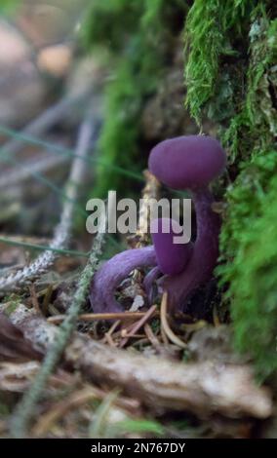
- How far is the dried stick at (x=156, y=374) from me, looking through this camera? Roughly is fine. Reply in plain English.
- The camera sees the dried stick at (x=156, y=374) at a depth of 21 centimetres.
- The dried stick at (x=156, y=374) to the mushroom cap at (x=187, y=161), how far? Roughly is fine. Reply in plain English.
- Measured point to point, the dried stick at (x=156, y=374) and the mushroom cap at (x=187, y=161) are 5 centimetres apart.
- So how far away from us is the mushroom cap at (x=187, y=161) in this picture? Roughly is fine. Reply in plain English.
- The estimated depth of the mushroom cap at (x=187, y=161) from the camera is 21 centimetres.
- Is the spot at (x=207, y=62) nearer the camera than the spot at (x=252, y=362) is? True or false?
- False
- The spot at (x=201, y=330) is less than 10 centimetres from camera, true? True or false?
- False
